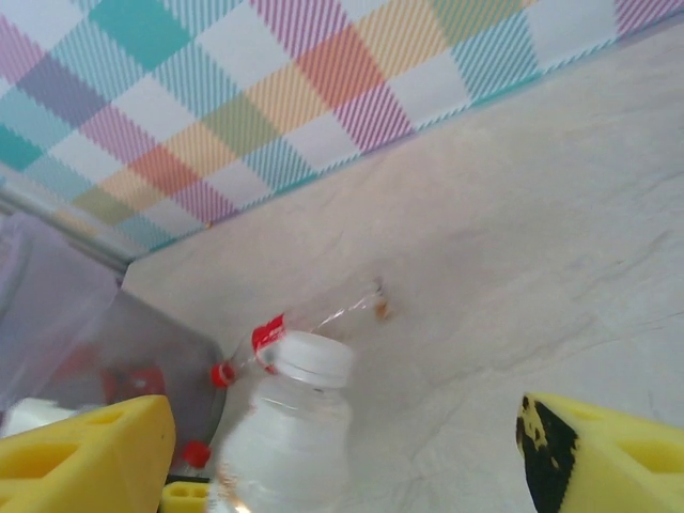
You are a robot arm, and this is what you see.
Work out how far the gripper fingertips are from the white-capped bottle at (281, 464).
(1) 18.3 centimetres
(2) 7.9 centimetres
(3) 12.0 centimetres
3
